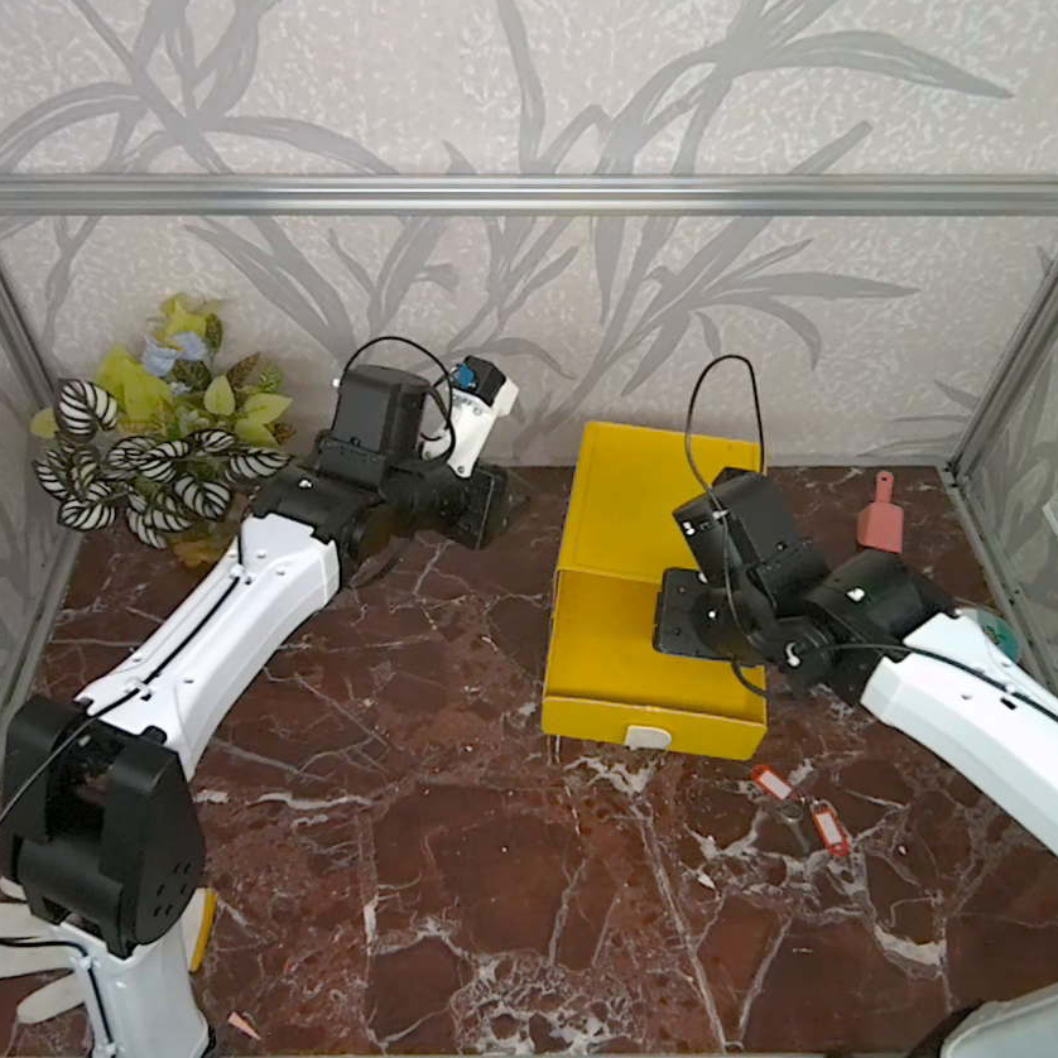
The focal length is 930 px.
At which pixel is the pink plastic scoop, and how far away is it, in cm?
(880, 524), 115.1 cm
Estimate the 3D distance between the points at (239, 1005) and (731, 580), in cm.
57.4
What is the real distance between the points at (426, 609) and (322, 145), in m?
0.510
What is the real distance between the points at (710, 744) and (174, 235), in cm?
76.7
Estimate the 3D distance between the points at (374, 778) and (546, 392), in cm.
53.3
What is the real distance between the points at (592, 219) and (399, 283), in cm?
22.9
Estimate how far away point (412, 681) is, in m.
1.026
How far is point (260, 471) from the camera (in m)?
0.928
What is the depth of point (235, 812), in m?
0.926
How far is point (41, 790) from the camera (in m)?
0.480
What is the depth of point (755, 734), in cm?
76.5
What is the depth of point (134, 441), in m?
0.929
